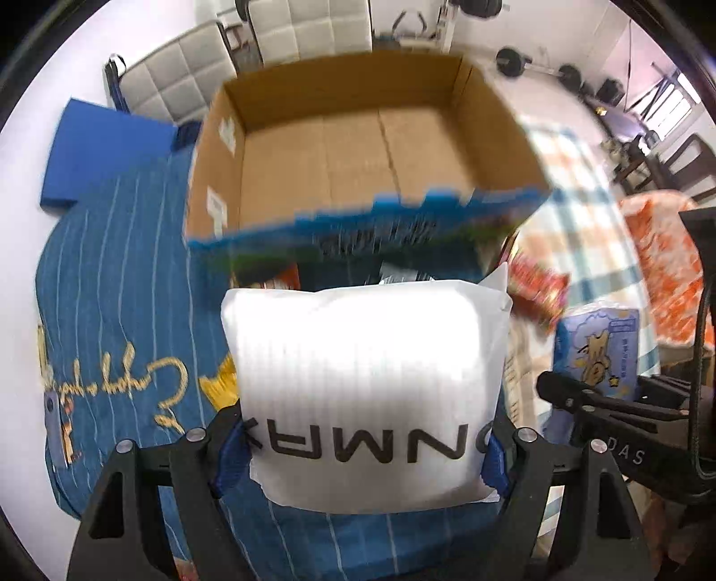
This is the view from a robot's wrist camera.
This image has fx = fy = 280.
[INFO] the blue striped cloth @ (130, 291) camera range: 11 in
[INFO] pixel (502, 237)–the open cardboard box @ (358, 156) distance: 8 in
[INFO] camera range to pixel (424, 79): 10 in
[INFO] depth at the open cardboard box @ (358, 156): 12 in
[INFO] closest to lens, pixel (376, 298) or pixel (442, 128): pixel (376, 298)
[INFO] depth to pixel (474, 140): 11 in
